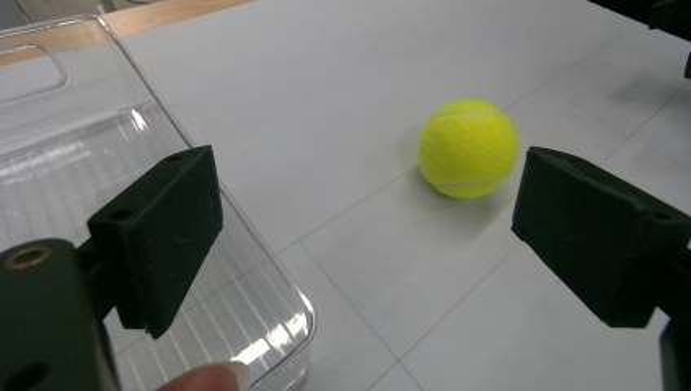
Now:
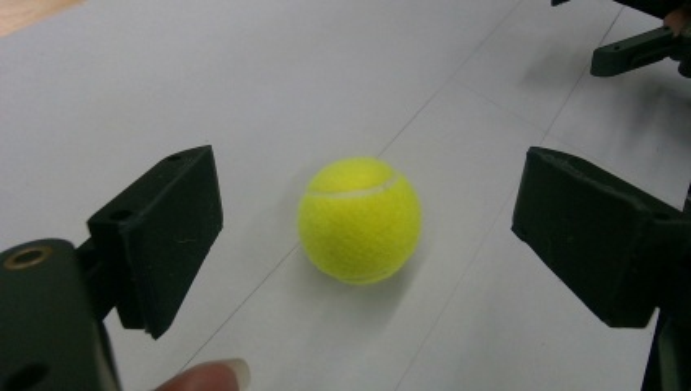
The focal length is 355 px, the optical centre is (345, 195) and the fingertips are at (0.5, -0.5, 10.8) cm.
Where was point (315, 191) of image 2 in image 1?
[439, 114]
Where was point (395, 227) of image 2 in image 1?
[502, 141]
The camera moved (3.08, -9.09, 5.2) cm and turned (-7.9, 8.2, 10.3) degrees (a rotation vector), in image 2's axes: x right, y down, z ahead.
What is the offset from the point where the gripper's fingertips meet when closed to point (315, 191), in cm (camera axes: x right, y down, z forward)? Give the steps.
Same point in image 1: (439, 114)
Lens distortion: small
With the camera's turn undone = (439, 114) rotated by (7.9, -8.2, -10.3) degrees = (369, 52)
Shift in y = 52 − 191 = -139 px
Pixels from centre = 52 − 195 = -143 px
Depth = (focal length × move down − pixels from centre × move ahead) ÷ shift = (355 × (-9.09) − (-143) × 5.2) ÷ (-139) = (-3226.95 − (-743.6)) ÷ (-139) = -2483.35 ÷ (-139) = 17.9 cm
Right of the camera = (x − centre x) × depth ÷ focal length = (315 − 345) × 17.9 ÷ 355 = -1.5 cm
Down from the camera = (y − centre y) × depth ÷ focal length = (191 − 195) × 17.9 ÷ 355 = -0.2 cm
From the fingertips = (right, down, depth) − fingertips = (-1.5, -0.2, 17.9) − (0.5, -0.5, 10.8) = (-2.0, 0.3, 7.1) cm
Between the fingers? no
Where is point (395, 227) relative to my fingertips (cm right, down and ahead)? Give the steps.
Same point in image 1: (502, 141)
Lens distortion: small
With the camera's turn undone = (502, 141) rotated by (7.9, -8.2, -10.3) degrees = (433, 71)
Shift in y = 71 − 227 = -156 px
Pixels from centre = 71 − 195 = -124 px
Depth = (focal length × move down − pixels from centre × move ahead) ÷ shift = (355 × (-9.09) − (-124) × 5.2) ÷ (-156) = (-3226.95 − (-644.8)) ÷ (-156) = -2582.15 ÷ (-156) = 16.6 cm
Right of the camera = (x − centre x) × depth ÷ focal length = (395 − 345) × 16.6 ÷ 355 = 2.3 cm
Down from the camera = (y − centre y) × depth ÷ focal length = (227 − 195) × 16.6 ÷ 355 = 1.5 cm
From the fingertips = (right, down, depth) − fingertips = (2.3, 1.5, 16.6) − (0.5, -0.5, 10.8) = (1.8, 2.0, 5.8) cm
Between the fingers? no
